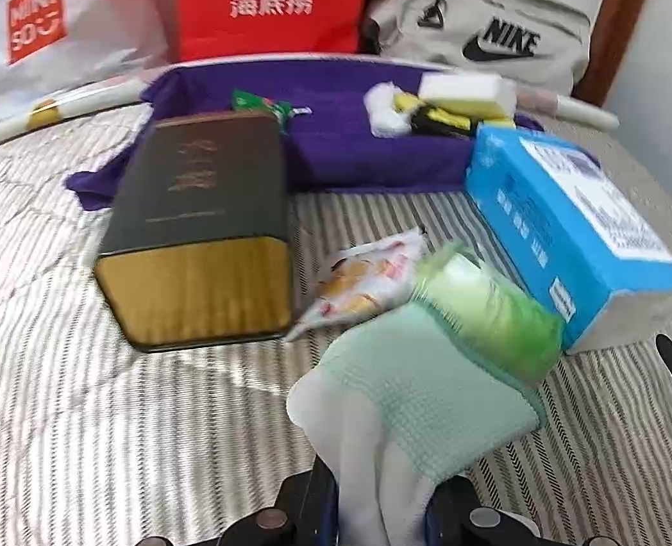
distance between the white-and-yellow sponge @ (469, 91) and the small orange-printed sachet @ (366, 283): 24.7 cm.
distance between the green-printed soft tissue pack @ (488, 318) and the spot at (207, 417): 12.1 cm.
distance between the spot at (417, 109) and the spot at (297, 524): 31.4 cm.
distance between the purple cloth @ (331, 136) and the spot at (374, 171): 3.8 cm.
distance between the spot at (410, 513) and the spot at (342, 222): 19.3 cm.
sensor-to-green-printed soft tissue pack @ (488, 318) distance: 13.9 cm.
